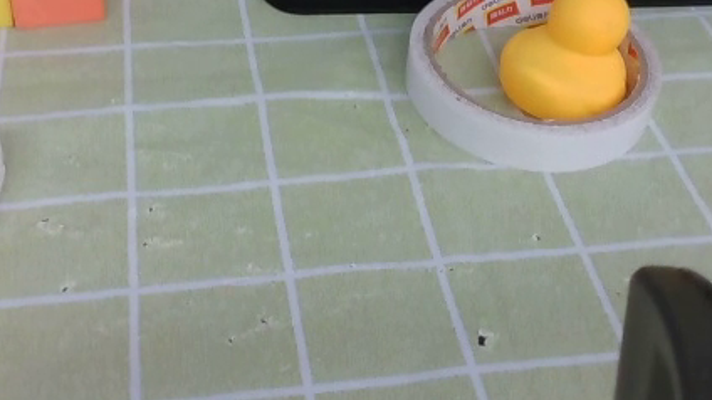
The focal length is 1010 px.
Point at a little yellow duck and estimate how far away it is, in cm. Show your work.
Location: (560, 66)
Edges: (502, 49), (618, 49)
Apparent span = 618 − 502 = 116 px
Real span ≈ 4.4 cm
Distance from the camera = focal length × real span / apparent span = 1010 × 4.4 / 116 = 38.3 cm
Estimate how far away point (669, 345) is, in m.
0.095
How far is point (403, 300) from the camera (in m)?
0.324
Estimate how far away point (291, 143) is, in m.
0.378
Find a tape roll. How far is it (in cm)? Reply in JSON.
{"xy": [529, 145], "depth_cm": 36.6}
